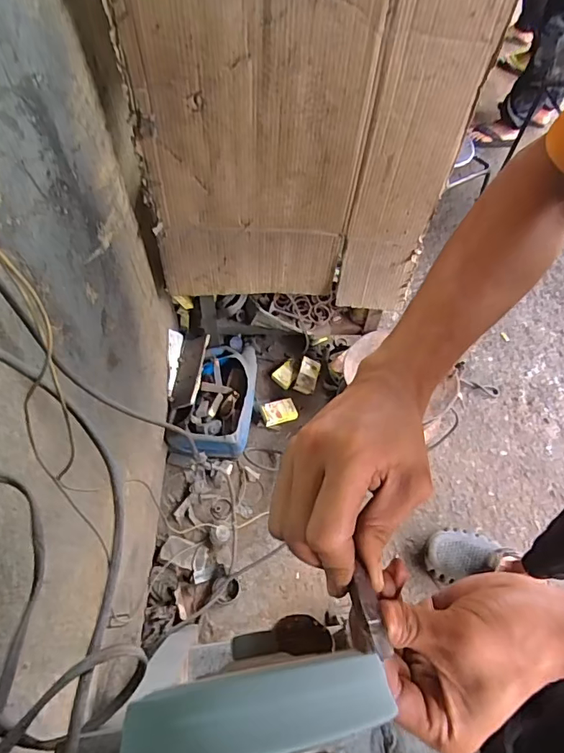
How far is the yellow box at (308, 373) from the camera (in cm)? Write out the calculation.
Opposite edges: (312, 359), (302, 393)
Real size: about 10.2 cm
Size in pixels = sqrt((312 - 302)^2 + (393 - 359)^2) = 35 px
Focal length: about 480 px
Distance from the camera = focal length * real size / size in pixels = 480 * 10.2 / 35 = 139.9 cm
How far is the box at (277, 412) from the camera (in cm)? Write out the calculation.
Opposite edges: (262, 417), (296, 408)
Real size: about 9.7 cm
Size in pixels = sqrt((296 - 262)^2 + (417 - 408)^2) = 35 px
Distance from the camera = focal length * real size / size in pixels = 480 * 9.7 / 35 = 133.0 cm
